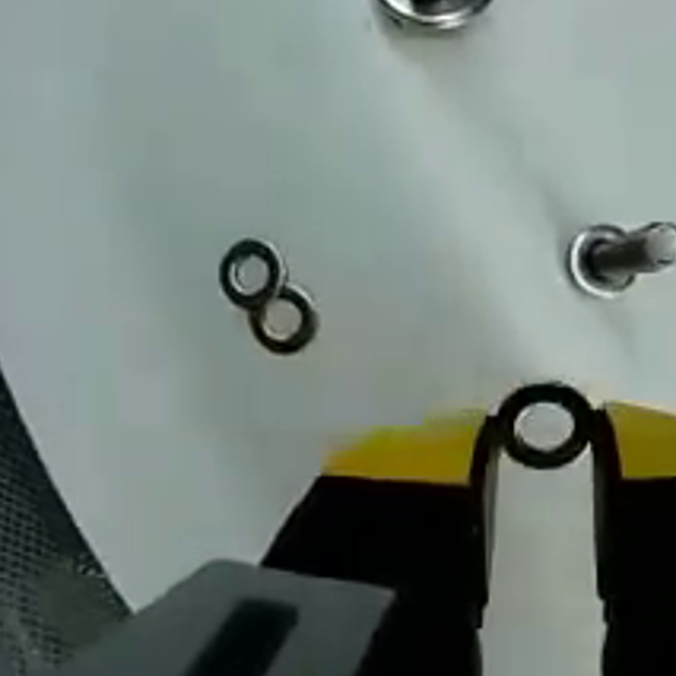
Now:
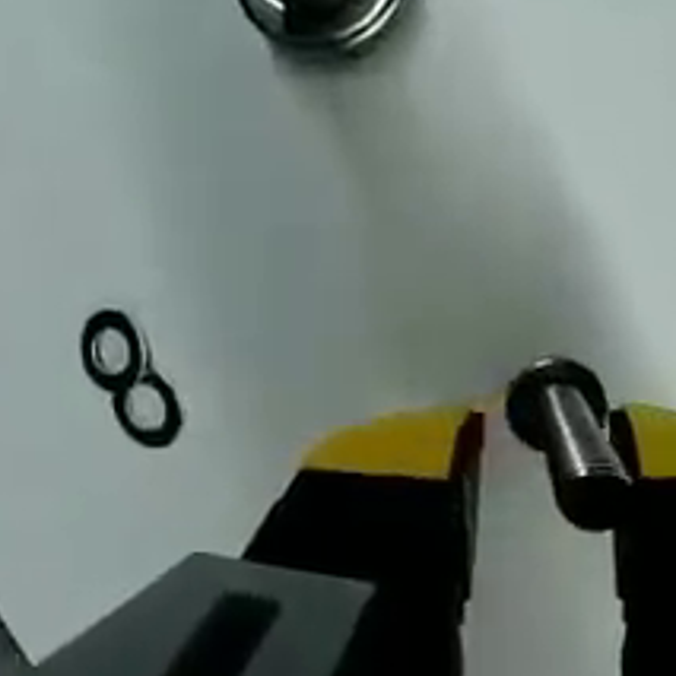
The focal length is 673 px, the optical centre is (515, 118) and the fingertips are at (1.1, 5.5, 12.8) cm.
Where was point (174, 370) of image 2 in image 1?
[309, 284]
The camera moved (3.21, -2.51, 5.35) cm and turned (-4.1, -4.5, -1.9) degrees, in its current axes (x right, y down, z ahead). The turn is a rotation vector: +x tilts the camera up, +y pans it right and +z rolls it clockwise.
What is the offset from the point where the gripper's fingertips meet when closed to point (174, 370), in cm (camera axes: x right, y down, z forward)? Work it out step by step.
In image 1: (309, 284)
Lens distortion: too large to triangulate
Depth by eye ≈ 12.9 cm
Right of the camera ≈ -7.6 cm
Down from the camera ≈ 5.7 cm
From the fingertips = (right, down, depth) - fingertips = (-7.6, 5.7, 12.9) - (1.1, 5.5, 12.8) = (-8.7, 0.2, 0.1) cm
Is that point where the fingertips would close? no
